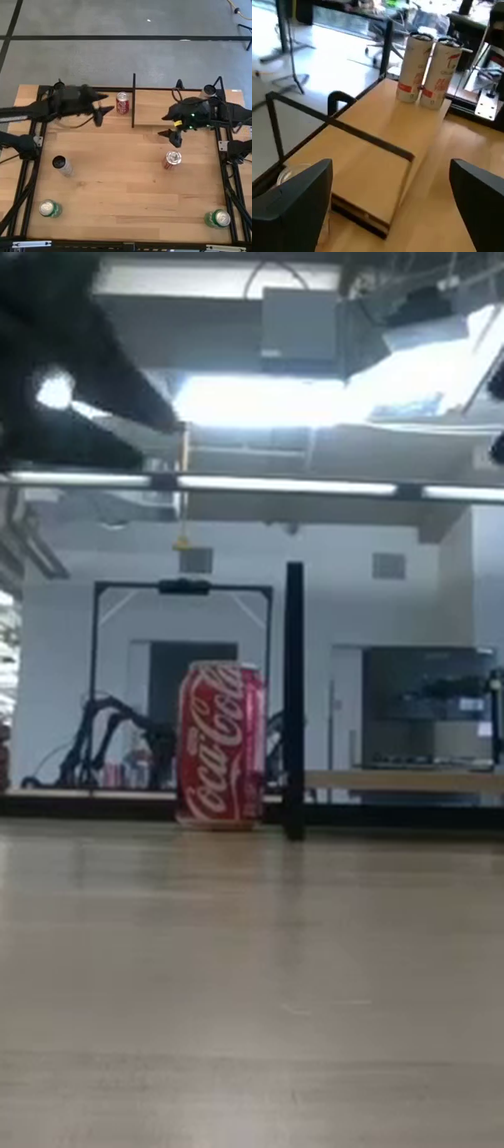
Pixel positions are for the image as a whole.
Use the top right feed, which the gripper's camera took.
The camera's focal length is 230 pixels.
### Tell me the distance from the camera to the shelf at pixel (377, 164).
roughly 39.4 centimetres

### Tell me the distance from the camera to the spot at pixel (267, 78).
roughly 236.3 centimetres

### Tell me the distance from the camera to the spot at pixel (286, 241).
roughly 6.0 centimetres

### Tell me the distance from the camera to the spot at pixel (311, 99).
roughly 220.3 centimetres

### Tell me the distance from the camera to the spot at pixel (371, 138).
roughly 24.1 centimetres

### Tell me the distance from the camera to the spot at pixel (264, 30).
roughly 342.4 centimetres

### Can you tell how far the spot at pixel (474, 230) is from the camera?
roughly 8.6 centimetres

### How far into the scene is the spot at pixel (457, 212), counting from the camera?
roughly 39.6 centimetres

